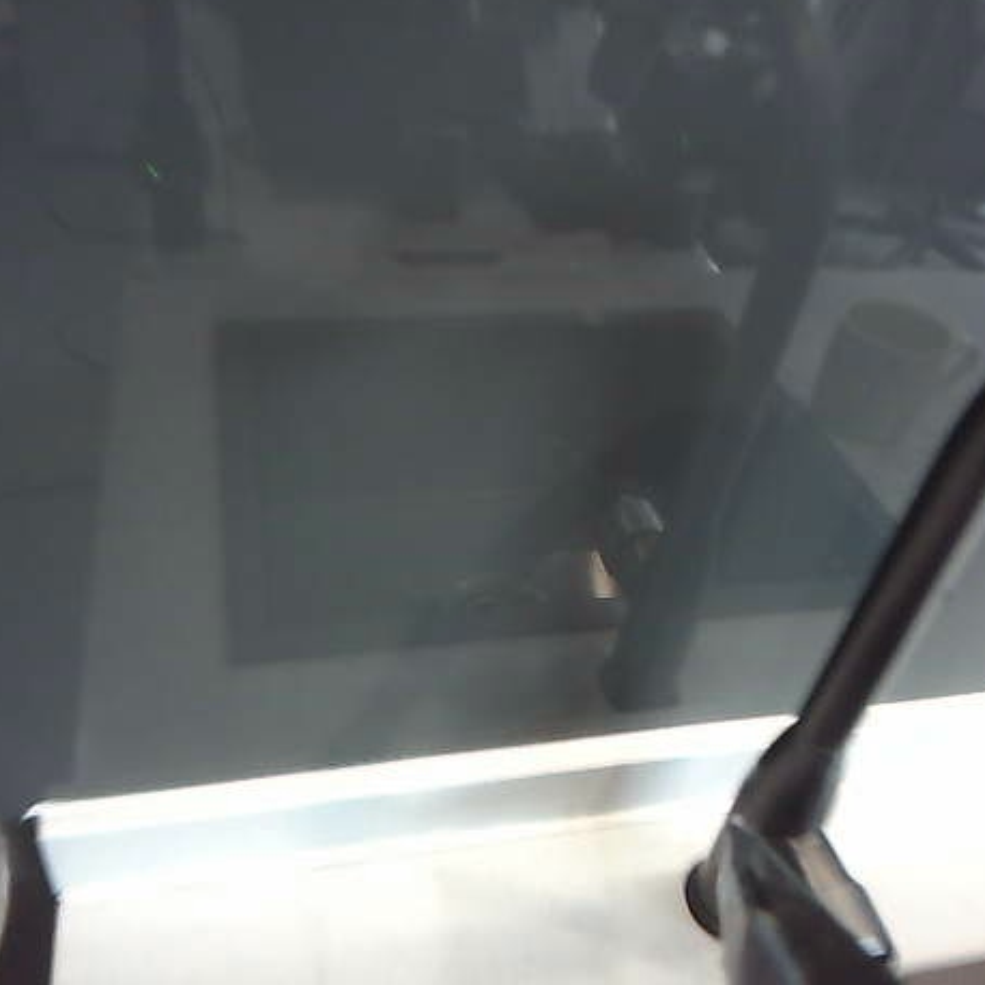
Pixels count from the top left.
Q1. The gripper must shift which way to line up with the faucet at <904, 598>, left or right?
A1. right

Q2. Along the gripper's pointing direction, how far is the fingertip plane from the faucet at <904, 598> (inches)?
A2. 8.4 inches

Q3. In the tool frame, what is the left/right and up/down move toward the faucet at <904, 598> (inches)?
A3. 6.5 inches right, then 4.9 inches down

